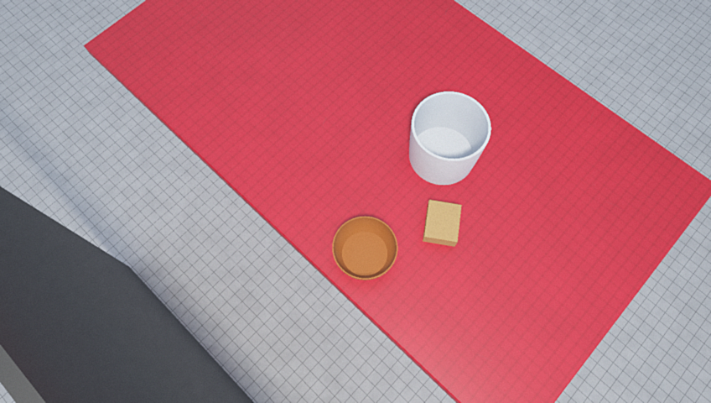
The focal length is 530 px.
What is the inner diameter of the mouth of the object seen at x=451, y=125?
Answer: ~11.9 centimeters.
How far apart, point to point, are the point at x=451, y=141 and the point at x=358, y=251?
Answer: ~26.4 centimeters.
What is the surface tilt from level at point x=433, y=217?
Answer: ~0°.
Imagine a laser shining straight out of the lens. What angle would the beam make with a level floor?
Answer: ~69°.
